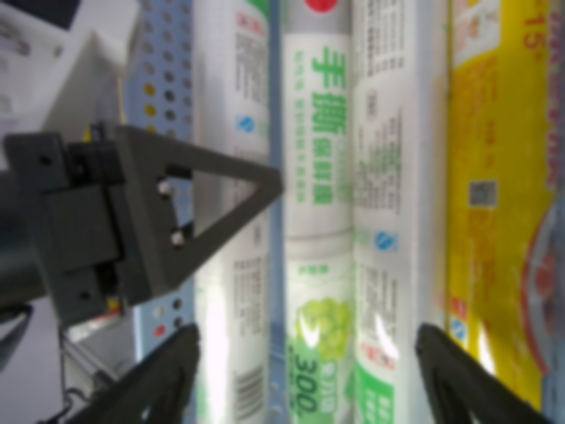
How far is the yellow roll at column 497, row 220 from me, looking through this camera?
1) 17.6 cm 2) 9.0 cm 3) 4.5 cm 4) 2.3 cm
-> 2
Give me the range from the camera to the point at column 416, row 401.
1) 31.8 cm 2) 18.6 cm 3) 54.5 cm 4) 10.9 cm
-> 4
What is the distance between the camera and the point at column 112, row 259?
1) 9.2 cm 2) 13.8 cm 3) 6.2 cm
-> 1
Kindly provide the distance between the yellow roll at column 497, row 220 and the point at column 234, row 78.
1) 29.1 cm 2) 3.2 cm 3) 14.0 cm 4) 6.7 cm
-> 3
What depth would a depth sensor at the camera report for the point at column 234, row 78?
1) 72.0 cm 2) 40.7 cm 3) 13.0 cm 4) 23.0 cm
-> 3
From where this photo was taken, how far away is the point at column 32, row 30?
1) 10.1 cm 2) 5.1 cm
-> 1
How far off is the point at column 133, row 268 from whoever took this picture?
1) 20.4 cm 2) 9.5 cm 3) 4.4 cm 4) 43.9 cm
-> 2
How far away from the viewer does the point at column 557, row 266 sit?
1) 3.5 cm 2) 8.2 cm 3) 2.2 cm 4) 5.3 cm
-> 2
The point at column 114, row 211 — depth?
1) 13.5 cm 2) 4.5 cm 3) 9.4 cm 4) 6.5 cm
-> 3
